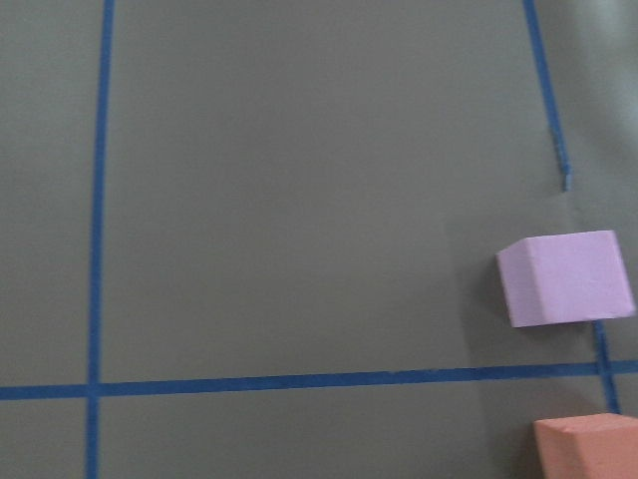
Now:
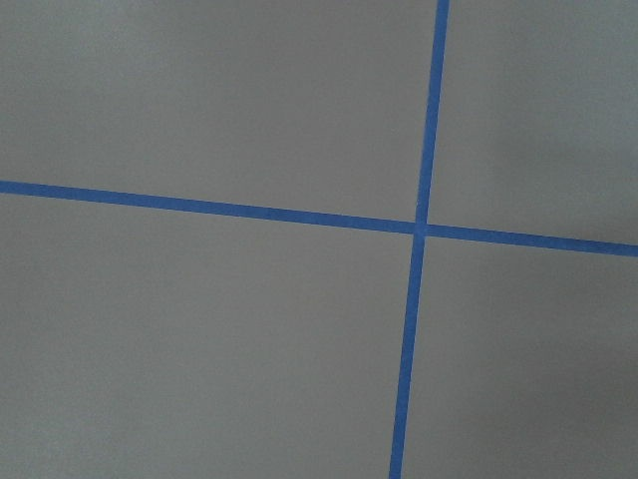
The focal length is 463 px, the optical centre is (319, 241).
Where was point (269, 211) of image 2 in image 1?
out of view
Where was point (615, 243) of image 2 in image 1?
[267, 378]
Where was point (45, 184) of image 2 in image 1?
out of view
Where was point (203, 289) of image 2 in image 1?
out of view
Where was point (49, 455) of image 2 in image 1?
out of view
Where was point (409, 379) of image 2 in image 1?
out of view
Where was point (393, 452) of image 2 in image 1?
out of view
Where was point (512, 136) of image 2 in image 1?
[150, 279]
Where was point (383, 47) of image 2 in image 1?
[20, 211]
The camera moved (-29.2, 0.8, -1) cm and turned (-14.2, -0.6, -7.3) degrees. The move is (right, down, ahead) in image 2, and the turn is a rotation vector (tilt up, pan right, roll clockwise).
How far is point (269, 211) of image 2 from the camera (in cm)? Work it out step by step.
In image 1: out of view, so can't triangulate
Estimated depth ≈ 38.6 cm
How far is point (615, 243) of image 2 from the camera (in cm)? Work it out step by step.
In image 1: (267, 378)
Lens distortion: small
Corrected for the turn = (267, 378) rotated by (14.2, 0.6, 7.3) degrees = (265, 253)
Parallax in x = 265 − 615 = -350 px
Pixels from centre = 265 − 319 = -54 px
Depth = (focal length × move right − pixels from centre × move ahead) ÷ parallax = (463 × (-29.2) − (-54) × (-1)) ÷ (-350) = (-13519.6 − 54) ÷ (-350) = -13573.6 ÷ (-350) = 38.8 cm
